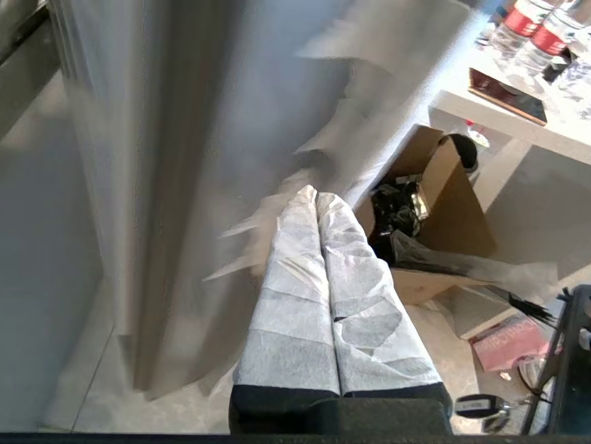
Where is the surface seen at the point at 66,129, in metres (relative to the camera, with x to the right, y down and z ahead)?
(-0.416, -0.167, 0.712)

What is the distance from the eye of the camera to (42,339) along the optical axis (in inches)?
29.30

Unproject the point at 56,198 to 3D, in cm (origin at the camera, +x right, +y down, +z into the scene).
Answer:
(-43.5, -4.3, 71.5)

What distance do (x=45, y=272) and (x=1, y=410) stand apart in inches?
9.04

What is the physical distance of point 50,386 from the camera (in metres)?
0.825

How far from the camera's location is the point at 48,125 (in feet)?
2.077

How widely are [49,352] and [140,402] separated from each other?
0.371 meters

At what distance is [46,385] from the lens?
797mm

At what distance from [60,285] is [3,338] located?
0.220m

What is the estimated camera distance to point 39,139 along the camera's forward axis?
0.610m

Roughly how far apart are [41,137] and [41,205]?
11.5cm

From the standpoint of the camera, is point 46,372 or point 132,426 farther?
point 132,426

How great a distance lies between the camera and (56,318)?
2.647 feet

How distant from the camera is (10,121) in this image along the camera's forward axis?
521mm

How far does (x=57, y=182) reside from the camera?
709mm

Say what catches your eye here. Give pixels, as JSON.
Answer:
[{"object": "open cardboard box", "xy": [440, 190]}]

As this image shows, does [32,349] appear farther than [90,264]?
No

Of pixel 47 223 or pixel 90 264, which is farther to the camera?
pixel 90 264
